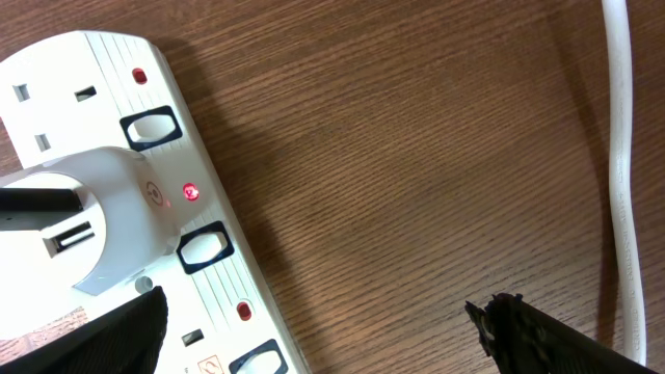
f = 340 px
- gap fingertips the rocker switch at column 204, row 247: 7 centimetres
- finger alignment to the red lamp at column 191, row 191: left: 6 centimetres and up: 1 centimetre
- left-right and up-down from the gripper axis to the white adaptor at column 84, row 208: left: 8 centimetres and up: 2 centimetres
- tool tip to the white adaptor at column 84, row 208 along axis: 2 centimetres
